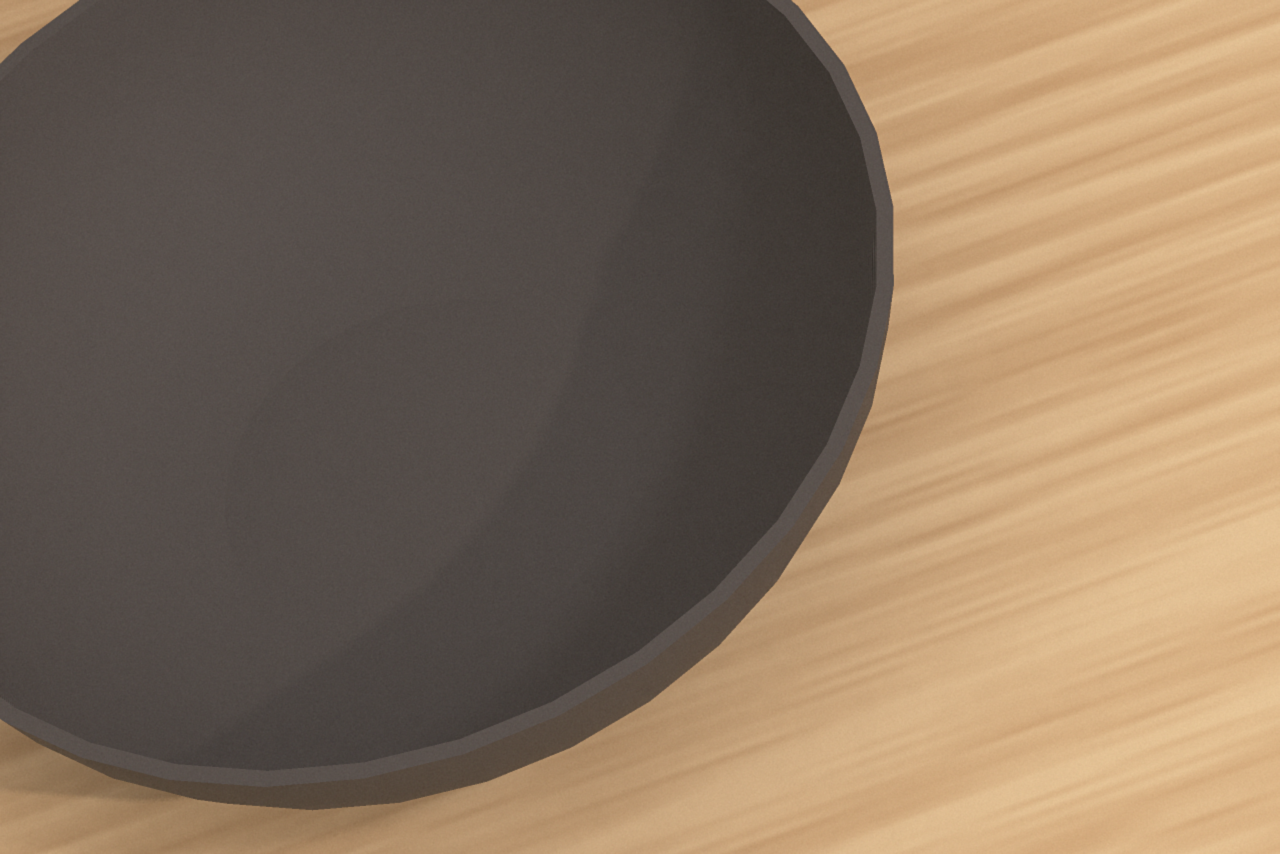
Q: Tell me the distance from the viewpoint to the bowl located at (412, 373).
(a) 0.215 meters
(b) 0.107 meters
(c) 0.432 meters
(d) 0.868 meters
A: d
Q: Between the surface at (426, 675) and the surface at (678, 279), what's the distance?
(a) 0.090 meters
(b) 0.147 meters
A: a
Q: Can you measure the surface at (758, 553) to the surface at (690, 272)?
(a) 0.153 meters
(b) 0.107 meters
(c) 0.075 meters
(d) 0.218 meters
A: b
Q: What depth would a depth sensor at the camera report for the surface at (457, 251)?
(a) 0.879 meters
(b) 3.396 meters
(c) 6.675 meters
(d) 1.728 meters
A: a
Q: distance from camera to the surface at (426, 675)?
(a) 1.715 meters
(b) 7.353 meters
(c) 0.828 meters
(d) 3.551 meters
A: c
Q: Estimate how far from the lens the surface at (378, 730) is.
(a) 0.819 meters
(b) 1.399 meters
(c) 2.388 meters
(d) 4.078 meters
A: a
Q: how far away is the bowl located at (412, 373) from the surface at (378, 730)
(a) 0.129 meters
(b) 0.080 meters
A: b
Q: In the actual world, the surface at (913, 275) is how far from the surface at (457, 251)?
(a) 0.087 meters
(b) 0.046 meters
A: a
